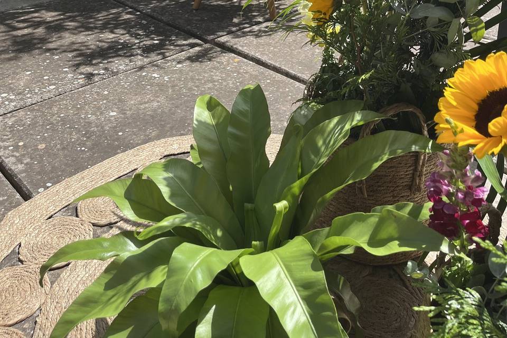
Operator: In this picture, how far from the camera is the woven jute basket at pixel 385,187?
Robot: 1.58 m
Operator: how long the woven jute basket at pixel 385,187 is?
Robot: 0.32 m
